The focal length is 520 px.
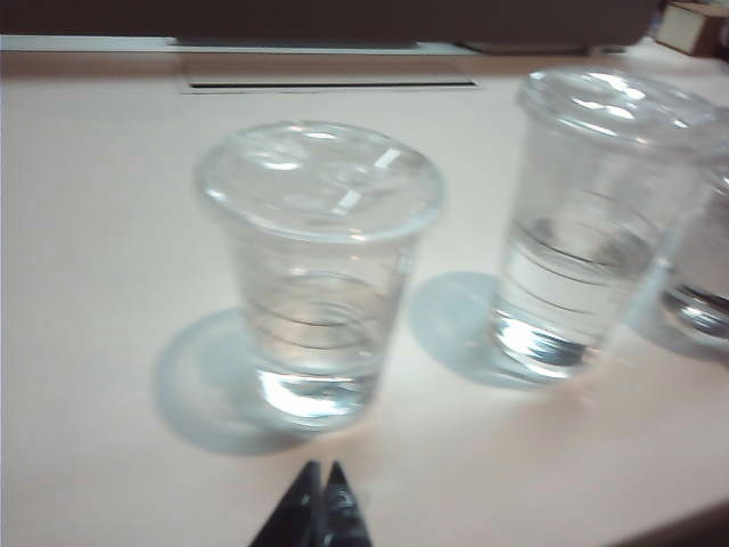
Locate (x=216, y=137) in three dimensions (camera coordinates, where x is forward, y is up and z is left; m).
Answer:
(0.505, 0.134, 0.153)

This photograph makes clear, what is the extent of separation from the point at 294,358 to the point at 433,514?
92 millimetres

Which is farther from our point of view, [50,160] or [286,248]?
[50,160]

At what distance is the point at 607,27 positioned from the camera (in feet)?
2.943

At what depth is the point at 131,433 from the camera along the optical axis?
24.3 cm

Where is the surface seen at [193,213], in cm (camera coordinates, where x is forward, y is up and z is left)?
(39.5, 4.7, 13.8)

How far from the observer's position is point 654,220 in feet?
0.757

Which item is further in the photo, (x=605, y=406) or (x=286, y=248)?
(x=605, y=406)

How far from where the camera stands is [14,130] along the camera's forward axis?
46.8cm

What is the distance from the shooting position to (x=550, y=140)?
0.226m

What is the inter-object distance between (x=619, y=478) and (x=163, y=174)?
0.393 m

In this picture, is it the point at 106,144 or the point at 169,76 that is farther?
the point at 169,76

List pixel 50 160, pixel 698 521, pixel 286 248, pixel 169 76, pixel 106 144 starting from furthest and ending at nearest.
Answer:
pixel 169 76 → pixel 106 144 → pixel 50 160 → pixel 698 521 → pixel 286 248

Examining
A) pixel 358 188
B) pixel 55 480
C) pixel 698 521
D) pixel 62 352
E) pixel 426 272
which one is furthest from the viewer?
pixel 426 272

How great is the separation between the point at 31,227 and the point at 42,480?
0.207 meters

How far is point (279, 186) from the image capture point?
0.629 ft

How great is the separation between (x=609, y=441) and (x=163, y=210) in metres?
0.337

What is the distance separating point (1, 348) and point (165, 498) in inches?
5.25

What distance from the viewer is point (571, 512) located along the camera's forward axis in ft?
0.775

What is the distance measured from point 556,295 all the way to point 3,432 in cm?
27.1

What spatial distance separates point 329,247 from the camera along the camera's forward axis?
172 mm

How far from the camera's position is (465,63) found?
2.635 feet

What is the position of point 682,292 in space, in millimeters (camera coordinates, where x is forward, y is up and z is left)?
(335, -11, -199)
